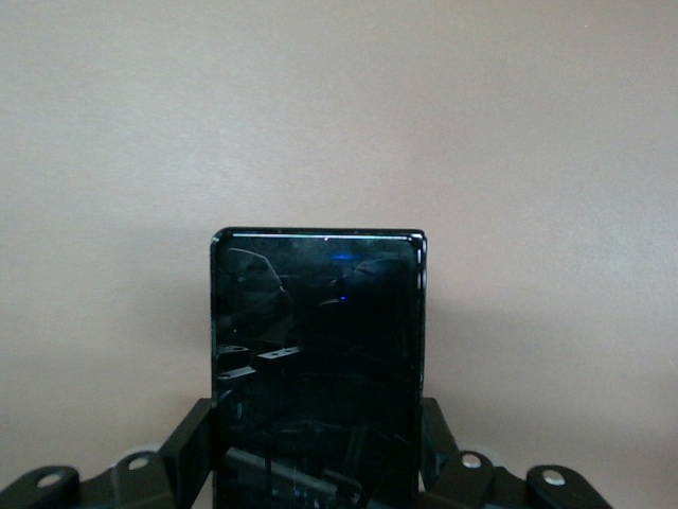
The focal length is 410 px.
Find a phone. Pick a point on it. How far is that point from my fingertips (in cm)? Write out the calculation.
Where the fingertips would meet: at (316, 414), depth ≈ 16.4 cm
Phone: at (319, 308), depth ≈ 12.7 cm
Forward = object depth - fingertip depth = 12.7 - 16.4 = -3.7 cm
Right of the fingertips ≈ 0.3 cm
Down from the fingertips ≈ -4.7 cm
Straight-line distance = √(forward² + right² + down²) = √((-3.7)² + 0.3² + (-4.7)²) = 6.0 cm
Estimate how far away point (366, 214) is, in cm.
20.5
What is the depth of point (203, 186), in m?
0.20
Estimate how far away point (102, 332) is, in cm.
19.8
